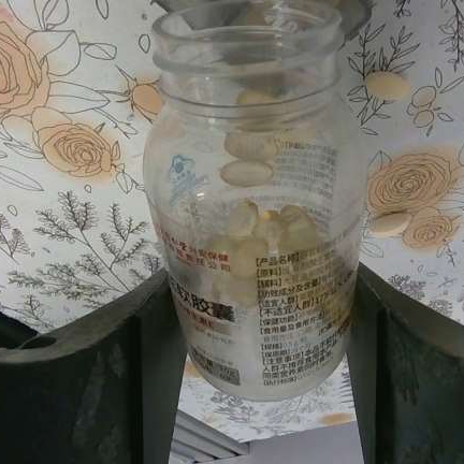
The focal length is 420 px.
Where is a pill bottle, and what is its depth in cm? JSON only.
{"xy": [256, 169], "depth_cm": 7.5}
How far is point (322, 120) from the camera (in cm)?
8.1
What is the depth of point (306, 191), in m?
0.080
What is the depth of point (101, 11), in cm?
12.4
